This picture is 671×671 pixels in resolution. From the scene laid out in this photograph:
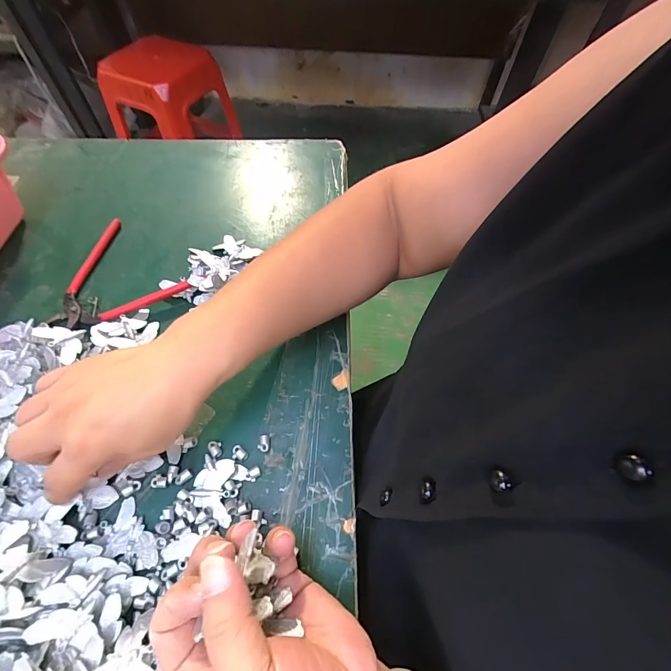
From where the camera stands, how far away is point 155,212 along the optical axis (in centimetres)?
41.3

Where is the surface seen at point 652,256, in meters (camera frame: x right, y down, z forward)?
(0.123, -0.031, 0.138)

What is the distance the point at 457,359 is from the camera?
0.199 metres

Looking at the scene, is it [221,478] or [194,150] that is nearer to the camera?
[221,478]

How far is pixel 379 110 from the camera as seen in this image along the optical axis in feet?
6.526

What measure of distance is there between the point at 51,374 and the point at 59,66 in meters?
1.419

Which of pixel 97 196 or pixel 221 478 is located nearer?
pixel 221 478

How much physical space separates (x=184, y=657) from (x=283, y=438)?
0.460 ft

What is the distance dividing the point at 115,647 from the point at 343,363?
0.769ft

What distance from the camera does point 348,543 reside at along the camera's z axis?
0.249 m

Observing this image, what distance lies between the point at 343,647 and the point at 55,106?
181.6 centimetres

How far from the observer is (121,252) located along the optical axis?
377mm

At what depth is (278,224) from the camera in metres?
0.405

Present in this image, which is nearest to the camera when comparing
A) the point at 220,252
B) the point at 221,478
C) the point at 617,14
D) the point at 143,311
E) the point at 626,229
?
the point at 626,229

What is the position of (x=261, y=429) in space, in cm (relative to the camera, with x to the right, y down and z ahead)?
(-6.0, 7.6, 28.8)

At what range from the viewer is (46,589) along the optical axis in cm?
21.8

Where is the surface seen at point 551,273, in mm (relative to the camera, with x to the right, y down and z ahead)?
(102, -29, 167)

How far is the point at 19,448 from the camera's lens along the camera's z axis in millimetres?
209

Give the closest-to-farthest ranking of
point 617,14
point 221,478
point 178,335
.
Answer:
point 178,335
point 221,478
point 617,14

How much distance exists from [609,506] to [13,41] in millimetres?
1745

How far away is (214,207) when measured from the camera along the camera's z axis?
41.3cm

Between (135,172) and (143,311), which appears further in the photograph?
(135,172)

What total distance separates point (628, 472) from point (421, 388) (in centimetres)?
10.7
